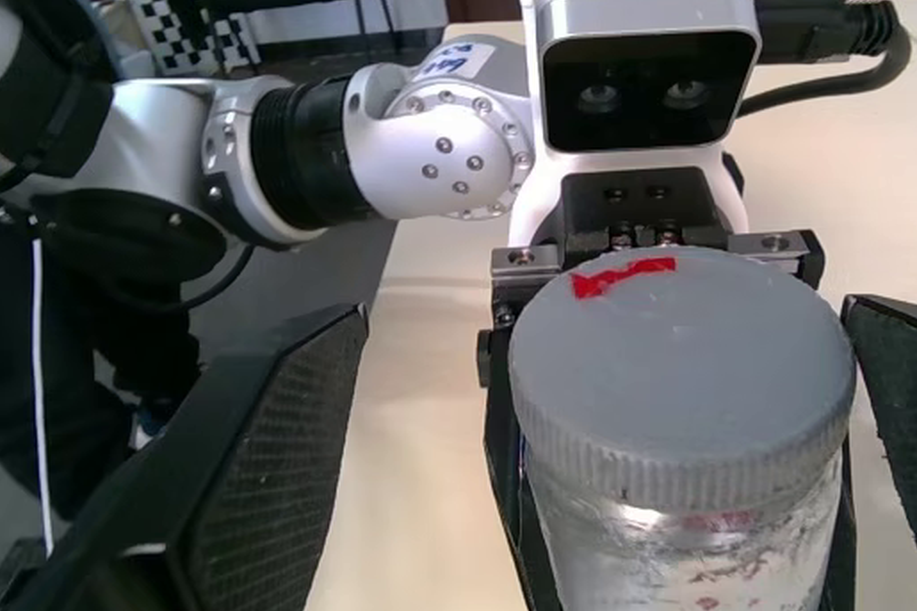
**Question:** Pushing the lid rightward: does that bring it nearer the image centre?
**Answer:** no

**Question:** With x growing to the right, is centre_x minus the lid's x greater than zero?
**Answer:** no

